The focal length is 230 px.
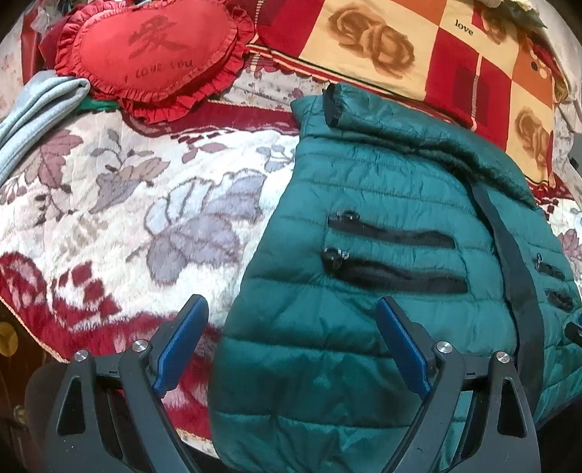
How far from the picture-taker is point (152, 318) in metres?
0.145

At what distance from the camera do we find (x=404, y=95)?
374 mm

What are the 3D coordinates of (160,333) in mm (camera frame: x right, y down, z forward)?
(-52, 38, 76)

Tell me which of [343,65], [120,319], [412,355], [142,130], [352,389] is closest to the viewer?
[412,355]

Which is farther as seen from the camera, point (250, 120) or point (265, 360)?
point (250, 120)

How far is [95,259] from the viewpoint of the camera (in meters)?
0.173

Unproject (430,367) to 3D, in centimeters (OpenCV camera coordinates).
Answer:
(4.8, 4.5, 6.0)

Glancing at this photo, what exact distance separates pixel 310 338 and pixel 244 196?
14.0 centimetres

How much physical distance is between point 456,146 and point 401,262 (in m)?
0.216

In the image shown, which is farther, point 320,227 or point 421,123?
point 421,123

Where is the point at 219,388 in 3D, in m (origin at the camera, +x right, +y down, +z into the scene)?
(-0.040, 0.083, 0.104)

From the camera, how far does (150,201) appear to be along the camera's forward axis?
0.727ft

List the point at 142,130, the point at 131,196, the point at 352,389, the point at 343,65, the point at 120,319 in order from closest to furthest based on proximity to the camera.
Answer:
the point at 352,389 < the point at 120,319 < the point at 131,196 < the point at 142,130 < the point at 343,65

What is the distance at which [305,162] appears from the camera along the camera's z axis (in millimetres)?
225

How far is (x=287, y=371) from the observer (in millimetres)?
110

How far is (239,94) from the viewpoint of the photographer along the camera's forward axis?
16.73 inches

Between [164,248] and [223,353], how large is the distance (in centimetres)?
11.1

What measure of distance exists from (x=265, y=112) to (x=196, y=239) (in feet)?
1.137

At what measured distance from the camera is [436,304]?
0.414 feet

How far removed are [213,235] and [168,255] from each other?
4.3 cm

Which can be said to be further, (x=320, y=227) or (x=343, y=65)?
(x=343, y=65)

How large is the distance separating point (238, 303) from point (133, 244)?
13.3cm

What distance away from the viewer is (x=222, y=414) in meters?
0.096
